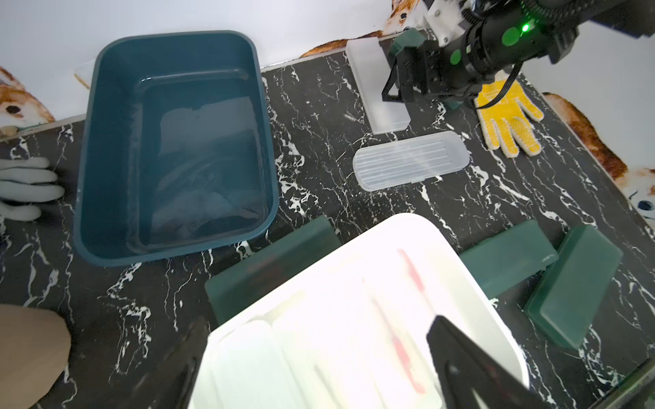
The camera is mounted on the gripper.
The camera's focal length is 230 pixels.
The side offset from the fingertips to the teal storage box at pixel (89,141) works out to 31.7 cm left.
Depth-wise, along the approach, the teal storage box at pixel (89,141) lies in front of the fingers by 25.1 cm.
